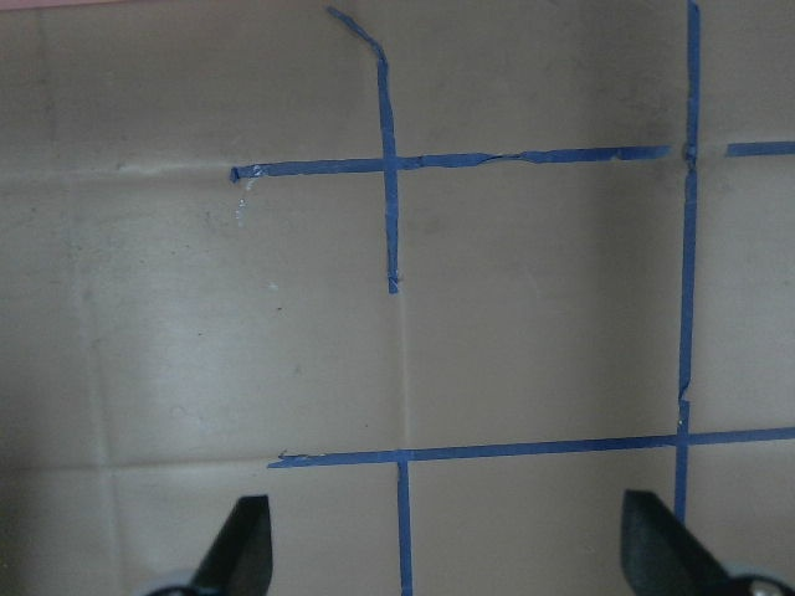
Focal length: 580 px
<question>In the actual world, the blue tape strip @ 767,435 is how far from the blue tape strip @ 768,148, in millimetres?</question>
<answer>About 242 mm apart.</answer>
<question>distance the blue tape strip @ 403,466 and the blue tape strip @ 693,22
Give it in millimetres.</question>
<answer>Just about 419 mm.</answer>
